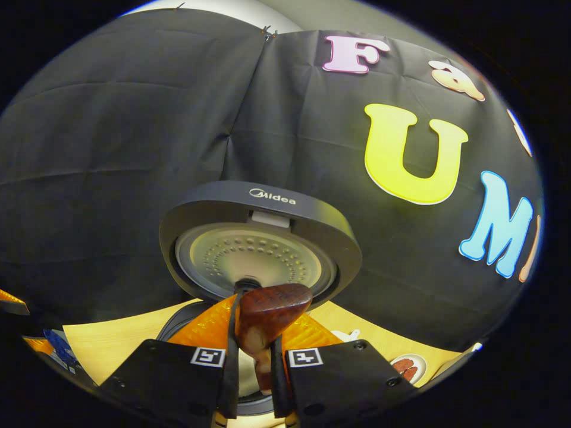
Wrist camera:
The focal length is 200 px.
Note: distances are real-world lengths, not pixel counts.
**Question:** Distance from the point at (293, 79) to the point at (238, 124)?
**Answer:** 34.2 cm

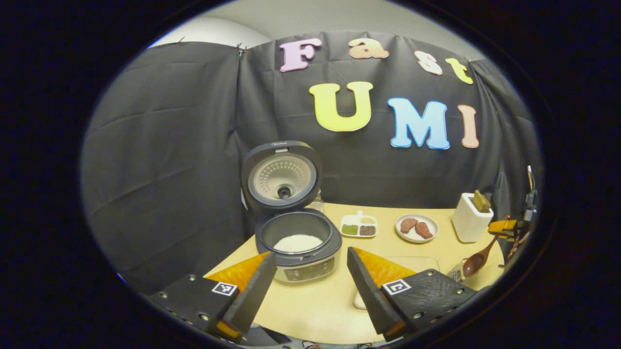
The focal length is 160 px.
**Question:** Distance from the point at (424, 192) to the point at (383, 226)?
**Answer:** 38.8 cm

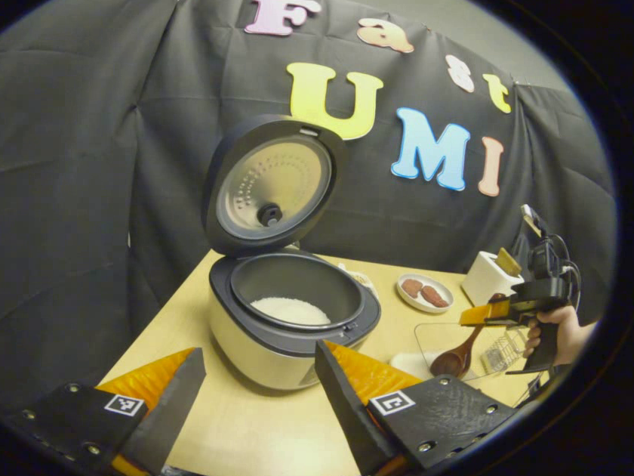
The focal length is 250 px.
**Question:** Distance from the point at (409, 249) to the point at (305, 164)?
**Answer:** 74.8 cm

